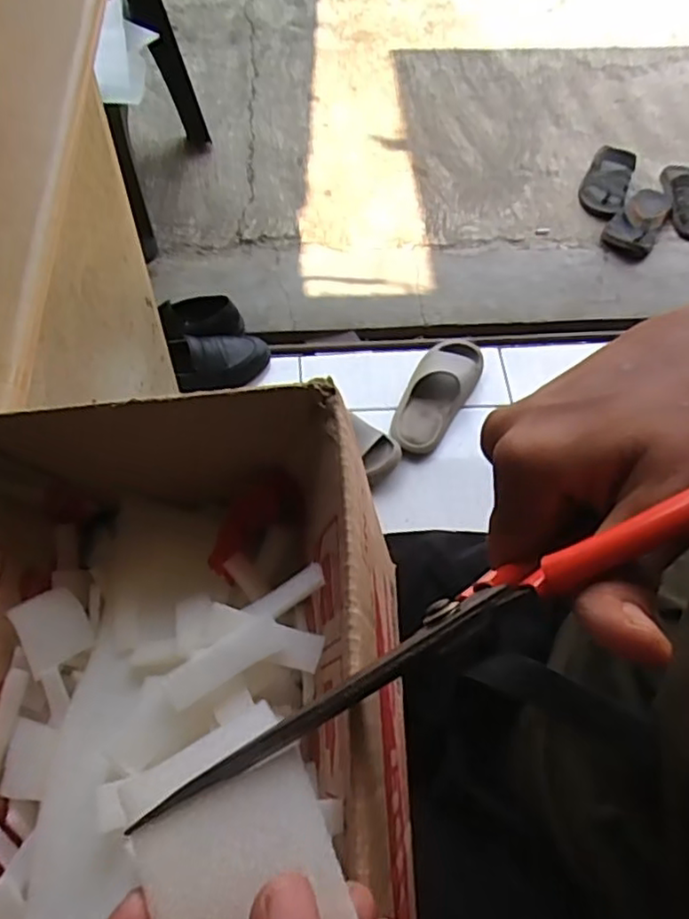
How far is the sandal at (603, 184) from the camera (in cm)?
154.9
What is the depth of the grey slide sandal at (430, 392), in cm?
118.8
